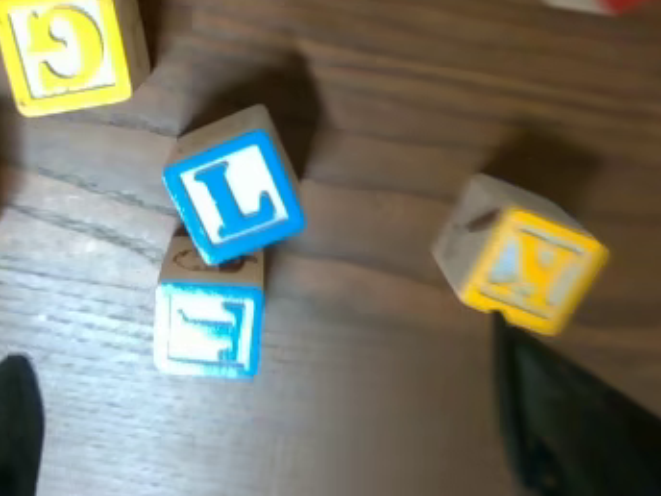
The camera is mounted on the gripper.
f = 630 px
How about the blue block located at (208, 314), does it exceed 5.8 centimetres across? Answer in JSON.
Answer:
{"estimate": false}
